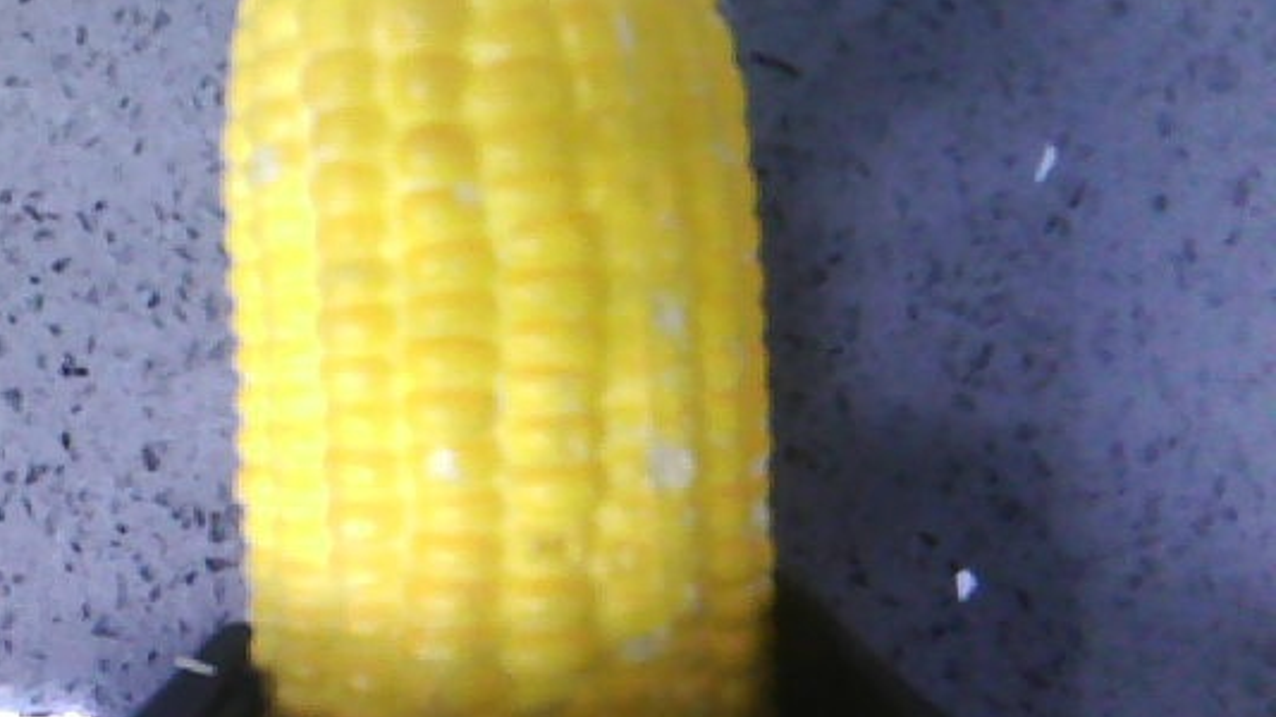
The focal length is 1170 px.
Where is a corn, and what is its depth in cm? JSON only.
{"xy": [493, 190], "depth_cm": 9.4}
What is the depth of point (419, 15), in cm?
9.6
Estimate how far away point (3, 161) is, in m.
0.141
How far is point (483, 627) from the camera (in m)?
0.094
